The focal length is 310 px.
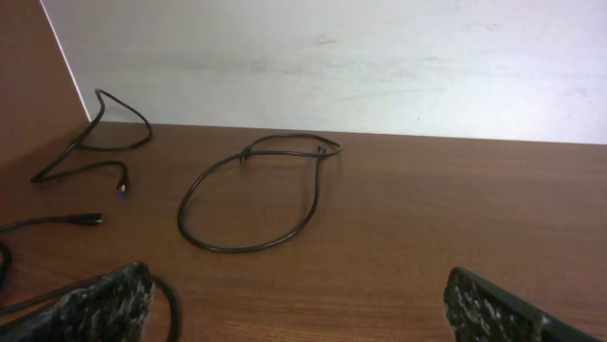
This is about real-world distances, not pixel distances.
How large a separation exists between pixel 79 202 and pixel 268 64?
377 millimetres

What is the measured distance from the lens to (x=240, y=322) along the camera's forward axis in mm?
266

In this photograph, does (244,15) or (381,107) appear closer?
(244,15)

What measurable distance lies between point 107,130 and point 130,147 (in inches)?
4.62

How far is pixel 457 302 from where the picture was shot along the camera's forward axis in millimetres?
90

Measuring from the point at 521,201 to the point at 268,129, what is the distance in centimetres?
44.9

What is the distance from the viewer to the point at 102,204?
1.351 feet

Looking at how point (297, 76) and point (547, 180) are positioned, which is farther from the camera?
point (297, 76)

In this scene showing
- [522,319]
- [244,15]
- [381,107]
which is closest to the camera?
[522,319]

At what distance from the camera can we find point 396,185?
0.454 meters

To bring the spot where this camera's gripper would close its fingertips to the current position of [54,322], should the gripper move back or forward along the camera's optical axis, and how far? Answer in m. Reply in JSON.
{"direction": "back", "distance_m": 0.036}

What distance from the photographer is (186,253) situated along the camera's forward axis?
1.101 ft

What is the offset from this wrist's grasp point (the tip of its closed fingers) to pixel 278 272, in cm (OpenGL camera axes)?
(-2.6, -6.8, -21.8)

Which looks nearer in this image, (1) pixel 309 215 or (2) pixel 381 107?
(1) pixel 309 215

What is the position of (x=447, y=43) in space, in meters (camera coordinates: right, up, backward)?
(0.244, 0.220, -0.523)

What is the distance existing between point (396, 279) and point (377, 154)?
27.4 centimetres

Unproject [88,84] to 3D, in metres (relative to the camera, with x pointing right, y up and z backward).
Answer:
(-0.448, 0.182, -0.633)

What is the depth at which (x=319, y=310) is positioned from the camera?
0.276m

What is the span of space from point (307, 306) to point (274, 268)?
0.056 m

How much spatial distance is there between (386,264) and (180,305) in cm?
20.5

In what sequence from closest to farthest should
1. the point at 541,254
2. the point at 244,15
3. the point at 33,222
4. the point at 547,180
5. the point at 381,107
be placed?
the point at 541,254, the point at 33,222, the point at 547,180, the point at 244,15, the point at 381,107

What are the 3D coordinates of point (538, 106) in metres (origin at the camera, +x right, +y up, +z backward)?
(0.427, 0.118, -0.556)

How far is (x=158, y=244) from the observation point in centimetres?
34.7

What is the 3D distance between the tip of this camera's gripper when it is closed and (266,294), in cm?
21.5

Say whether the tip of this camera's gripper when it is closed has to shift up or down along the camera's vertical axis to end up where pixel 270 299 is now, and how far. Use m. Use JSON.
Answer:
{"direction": "down", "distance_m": 0.085}

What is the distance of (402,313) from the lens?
273mm

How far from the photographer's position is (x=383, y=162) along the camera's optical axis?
20.29 inches
